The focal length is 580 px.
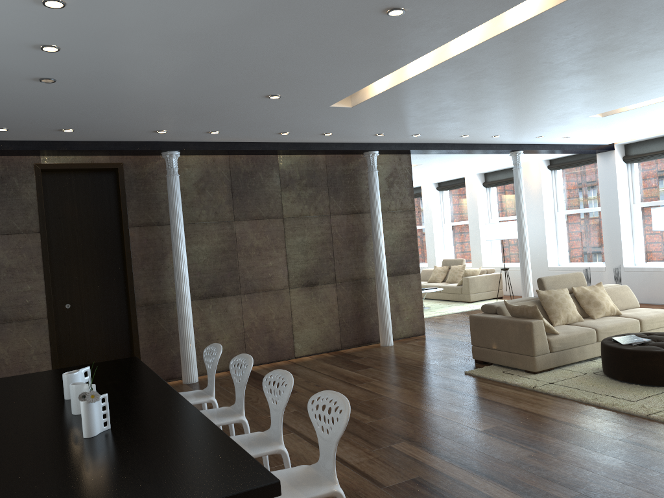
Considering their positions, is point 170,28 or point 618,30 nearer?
point 170,28

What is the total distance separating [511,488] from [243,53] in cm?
340

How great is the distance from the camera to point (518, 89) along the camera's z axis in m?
5.85

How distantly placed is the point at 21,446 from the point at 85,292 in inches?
180

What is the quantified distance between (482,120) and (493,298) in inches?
261

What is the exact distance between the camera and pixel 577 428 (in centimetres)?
448

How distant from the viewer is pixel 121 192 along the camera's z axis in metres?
7.14

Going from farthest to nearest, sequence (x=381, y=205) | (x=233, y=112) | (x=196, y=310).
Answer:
(x=381, y=205), (x=196, y=310), (x=233, y=112)

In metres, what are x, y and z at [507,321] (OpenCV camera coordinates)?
(1.96, 0.81, 6.43)

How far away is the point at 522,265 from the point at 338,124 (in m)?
4.77

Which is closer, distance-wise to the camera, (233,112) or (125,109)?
(125,109)

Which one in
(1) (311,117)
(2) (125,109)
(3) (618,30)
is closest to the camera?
(3) (618,30)

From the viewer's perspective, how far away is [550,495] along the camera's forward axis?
135 inches

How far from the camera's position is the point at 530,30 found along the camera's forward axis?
13.5 feet

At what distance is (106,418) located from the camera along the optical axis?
3.01 m

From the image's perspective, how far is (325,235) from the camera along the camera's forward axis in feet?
27.7

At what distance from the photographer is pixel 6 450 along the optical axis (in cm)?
281

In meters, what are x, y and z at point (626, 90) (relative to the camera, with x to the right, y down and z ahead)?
(3.23, -1.74, 6.30)

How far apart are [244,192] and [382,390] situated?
3374 mm

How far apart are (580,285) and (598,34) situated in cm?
401

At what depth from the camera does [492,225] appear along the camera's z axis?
12129 mm

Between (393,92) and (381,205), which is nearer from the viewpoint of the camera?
(393,92)

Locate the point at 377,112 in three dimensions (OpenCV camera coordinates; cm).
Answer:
(51, -151, 636)
